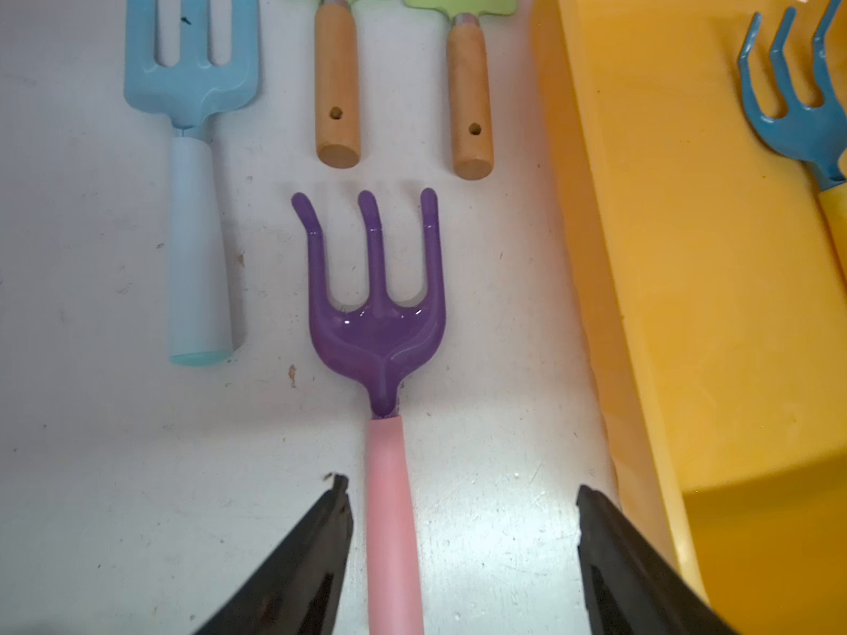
The off-center distance of the yellow handle at column 842, row 209 from the gripper centerline is 9.7 in to the right.
The planar move that aligns the end effector with the pink handle at column 392, row 555 is 1.2 in to the left and 3.4 in down.
The forward offset of the yellow handle at column 842, row 209 from the gripper's fingertips along the tool axis is 6.6 in.
To aim directly at the yellow handle at column 842, row 209, the end effector must shift, in its own camera frame, up.
